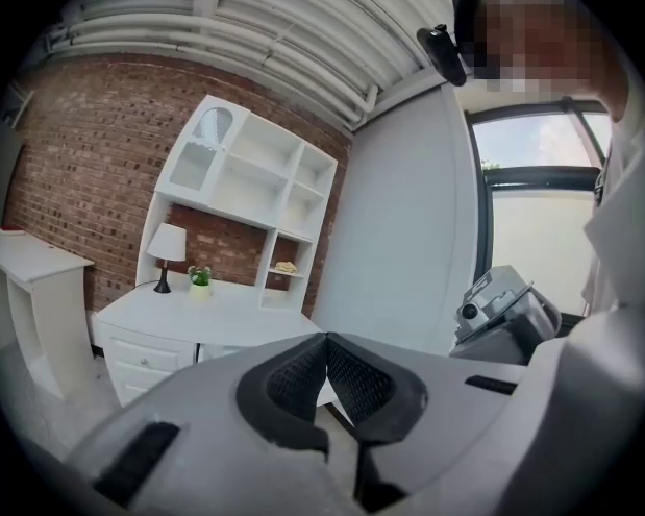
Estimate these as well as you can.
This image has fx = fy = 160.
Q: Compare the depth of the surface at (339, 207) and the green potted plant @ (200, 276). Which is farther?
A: The surface at (339, 207).
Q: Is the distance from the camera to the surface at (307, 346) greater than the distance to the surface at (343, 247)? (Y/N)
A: N.
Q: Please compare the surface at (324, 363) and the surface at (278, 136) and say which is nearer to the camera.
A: The surface at (324, 363).
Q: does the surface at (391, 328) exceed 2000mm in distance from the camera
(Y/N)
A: N.
